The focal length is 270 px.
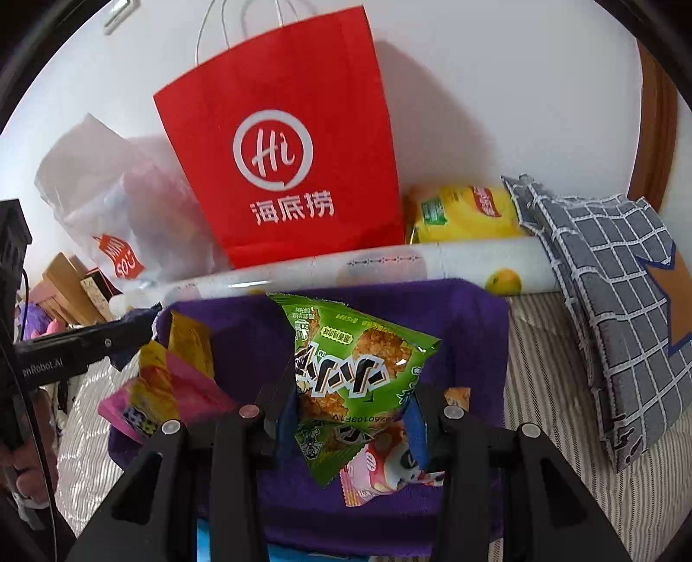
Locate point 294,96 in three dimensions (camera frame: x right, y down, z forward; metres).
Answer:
(-0.048, -0.167, 0.175)

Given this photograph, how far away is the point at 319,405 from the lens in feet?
0.287

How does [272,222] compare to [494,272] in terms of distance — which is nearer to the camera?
[494,272]

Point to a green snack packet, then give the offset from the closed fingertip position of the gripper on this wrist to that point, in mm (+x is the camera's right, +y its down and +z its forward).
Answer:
(358,368), offset (1, -13, -45)

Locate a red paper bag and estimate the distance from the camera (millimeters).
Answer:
[281, 142], 210 millimeters

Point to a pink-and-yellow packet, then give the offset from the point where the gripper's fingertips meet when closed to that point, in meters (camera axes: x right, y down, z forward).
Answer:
(168, 389), offset (-0.152, 0.042, 0.043)

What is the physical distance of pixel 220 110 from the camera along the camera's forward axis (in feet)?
0.605

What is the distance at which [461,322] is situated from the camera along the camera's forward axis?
0.664ft

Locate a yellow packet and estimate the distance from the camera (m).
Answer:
[462, 211], 0.278 m

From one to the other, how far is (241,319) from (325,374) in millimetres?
209

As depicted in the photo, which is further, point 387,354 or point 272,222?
point 272,222

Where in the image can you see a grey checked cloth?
(606, 281)

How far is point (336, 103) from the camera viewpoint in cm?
17.8

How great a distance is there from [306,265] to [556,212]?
0.253 meters

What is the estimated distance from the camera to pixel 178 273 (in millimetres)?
309

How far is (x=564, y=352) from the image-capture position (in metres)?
0.182

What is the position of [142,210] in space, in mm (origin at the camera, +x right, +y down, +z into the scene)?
(-262, -106, 245)

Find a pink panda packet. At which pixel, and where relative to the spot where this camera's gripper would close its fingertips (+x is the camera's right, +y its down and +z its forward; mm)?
(389, 470), offset (18, 51, -19)

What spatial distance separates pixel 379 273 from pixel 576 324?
191mm

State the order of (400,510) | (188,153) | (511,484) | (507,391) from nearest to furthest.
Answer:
(511,484), (400,510), (507,391), (188,153)

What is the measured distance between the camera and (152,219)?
0.260 metres

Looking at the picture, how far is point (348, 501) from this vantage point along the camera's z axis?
0.136 meters

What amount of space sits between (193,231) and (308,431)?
32.4cm
